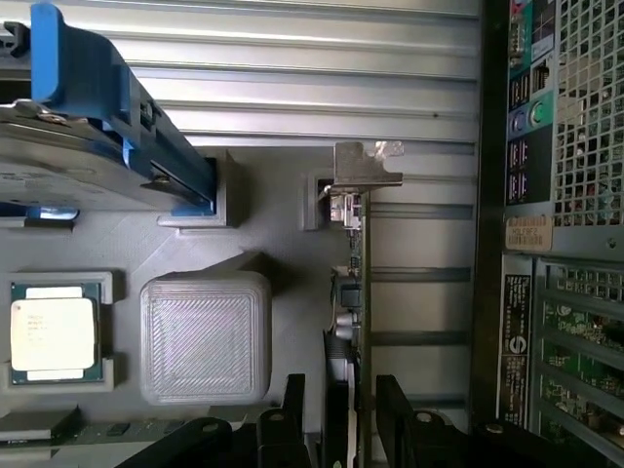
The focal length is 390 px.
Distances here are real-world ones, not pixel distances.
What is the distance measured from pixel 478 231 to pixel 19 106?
21.4 centimetres

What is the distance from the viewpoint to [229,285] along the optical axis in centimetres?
8.5

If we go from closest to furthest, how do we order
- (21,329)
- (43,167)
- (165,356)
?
(165,356), (43,167), (21,329)

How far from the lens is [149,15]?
22.6 cm

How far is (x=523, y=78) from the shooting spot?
8.13 inches

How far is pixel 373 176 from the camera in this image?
0.347 ft

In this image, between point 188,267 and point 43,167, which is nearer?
point 43,167

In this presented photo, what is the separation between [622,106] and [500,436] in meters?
0.136

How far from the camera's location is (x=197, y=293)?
0.083 meters

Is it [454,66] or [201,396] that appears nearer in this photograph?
[201,396]

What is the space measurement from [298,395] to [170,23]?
22.4 centimetres

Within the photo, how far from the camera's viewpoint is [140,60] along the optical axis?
0.226 meters

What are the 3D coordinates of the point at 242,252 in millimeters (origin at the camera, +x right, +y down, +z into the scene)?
(-40, 8, 224)

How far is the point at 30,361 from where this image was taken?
198mm

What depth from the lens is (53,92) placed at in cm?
6.2

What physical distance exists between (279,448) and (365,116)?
0.199 meters

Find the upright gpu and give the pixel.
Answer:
[351, 283]

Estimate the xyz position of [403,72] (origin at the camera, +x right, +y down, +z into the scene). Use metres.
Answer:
(0.057, -0.103, 0.236)
